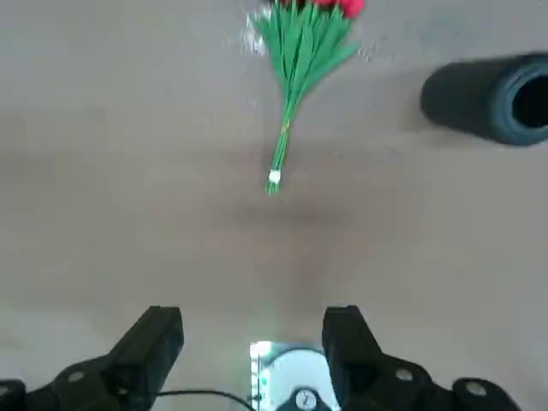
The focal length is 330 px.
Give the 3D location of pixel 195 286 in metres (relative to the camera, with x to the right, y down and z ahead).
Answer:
(-0.161, 0.154, 0.659)

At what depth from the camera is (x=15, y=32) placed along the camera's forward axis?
0.500 metres

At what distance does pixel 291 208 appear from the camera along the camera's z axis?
0.590m

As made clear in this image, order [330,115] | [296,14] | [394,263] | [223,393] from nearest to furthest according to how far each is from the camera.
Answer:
[296,14] < [330,115] < [394,263] < [223,393]

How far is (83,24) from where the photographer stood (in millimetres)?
491

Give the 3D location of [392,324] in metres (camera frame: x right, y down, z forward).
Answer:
(0.238, 0.238, 0.678)

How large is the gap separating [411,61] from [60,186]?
2.053 feet

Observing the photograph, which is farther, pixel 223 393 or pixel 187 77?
pixel 223 393

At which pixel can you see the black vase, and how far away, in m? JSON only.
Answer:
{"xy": [488, 98], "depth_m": 0.343}

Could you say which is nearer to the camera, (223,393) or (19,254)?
(19,254)

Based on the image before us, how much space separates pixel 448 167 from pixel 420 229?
12.0 cm

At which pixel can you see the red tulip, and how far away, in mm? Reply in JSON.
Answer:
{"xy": [297, 51], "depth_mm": 489}

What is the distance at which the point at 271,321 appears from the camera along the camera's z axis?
2.253 feet

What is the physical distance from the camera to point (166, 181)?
1.902ft

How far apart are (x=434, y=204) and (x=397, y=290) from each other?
186 mm

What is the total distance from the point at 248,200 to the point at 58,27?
0.391 meters

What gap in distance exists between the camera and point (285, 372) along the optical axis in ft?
2.284

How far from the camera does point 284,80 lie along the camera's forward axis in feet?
1.657

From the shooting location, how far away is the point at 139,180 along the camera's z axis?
580 mm
